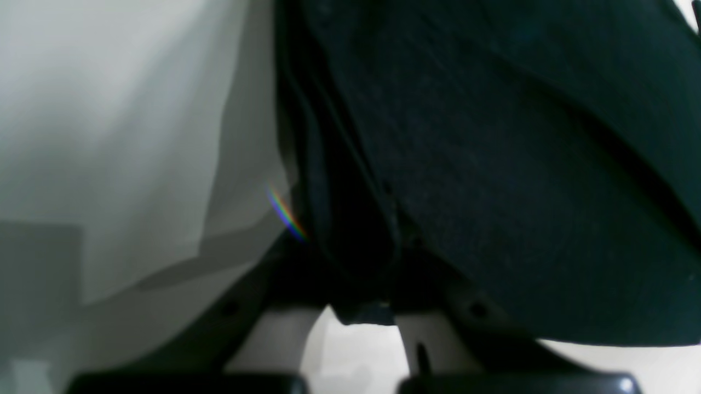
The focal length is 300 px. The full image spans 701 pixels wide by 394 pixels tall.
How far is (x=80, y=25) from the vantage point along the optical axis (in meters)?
0.082

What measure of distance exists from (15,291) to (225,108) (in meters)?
0.076

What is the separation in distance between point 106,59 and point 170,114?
0.069 feet

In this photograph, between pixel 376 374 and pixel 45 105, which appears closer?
pixel 45 105

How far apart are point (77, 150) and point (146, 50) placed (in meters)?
0.035

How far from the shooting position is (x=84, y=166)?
83mm

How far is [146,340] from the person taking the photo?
93 mm

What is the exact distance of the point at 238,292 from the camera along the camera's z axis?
0.066 m

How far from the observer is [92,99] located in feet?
0.272

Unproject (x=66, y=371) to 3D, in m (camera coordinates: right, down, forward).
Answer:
(-0.085, 0.050, 0.085)

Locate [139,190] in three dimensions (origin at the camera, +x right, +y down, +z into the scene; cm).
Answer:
(-6.5, -0.3, 8.9)

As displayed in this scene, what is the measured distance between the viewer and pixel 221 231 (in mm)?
100

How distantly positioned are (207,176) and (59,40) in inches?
2.05

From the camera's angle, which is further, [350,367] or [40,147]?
[350,367]

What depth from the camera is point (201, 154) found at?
0.096m

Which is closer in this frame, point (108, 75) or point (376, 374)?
point (108, 75)

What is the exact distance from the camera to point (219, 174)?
99 mm

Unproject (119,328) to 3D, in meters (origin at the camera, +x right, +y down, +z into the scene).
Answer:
(-0.073, 0.039, 0.090)

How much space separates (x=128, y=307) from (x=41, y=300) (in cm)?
2.1

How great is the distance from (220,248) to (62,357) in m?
0.052

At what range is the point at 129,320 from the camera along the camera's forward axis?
0.091 meters
